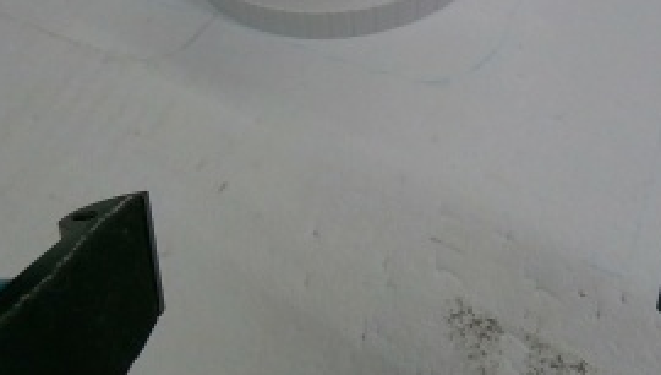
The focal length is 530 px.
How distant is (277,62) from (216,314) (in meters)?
0.115

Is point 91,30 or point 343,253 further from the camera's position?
point 91,30

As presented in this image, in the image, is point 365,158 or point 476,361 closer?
point 476,361

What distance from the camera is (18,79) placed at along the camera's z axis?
25.2 cm

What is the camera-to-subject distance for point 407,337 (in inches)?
6.96

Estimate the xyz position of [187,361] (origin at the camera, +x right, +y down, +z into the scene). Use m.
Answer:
(-0.048, 0.059, 0.181)

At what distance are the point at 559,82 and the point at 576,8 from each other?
1.78 inches

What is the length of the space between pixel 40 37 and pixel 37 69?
21 mm

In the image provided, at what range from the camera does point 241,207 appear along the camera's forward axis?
8.17 inches

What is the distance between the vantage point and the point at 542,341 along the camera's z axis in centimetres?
17.1

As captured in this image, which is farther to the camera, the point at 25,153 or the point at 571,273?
the point at 25,153

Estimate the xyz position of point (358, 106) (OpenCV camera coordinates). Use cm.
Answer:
(1.2, -3.4, 22.4)

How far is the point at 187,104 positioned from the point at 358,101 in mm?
75

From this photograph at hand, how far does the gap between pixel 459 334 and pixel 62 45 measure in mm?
225

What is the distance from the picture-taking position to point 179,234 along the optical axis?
0.204m

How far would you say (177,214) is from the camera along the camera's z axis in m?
0.209

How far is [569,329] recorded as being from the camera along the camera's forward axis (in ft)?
0.565

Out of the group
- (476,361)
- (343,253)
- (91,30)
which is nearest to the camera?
(476,361)

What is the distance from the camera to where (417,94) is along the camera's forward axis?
22.5 centimetres

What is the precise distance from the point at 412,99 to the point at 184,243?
0.109 metres

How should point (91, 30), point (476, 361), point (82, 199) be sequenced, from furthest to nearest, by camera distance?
point (91, 30) → point (82, 199) → point (476, 361)

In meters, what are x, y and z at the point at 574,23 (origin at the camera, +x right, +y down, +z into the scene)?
(0.110, -0.074, 0.235)

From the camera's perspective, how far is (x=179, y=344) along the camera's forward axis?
0.604 feet
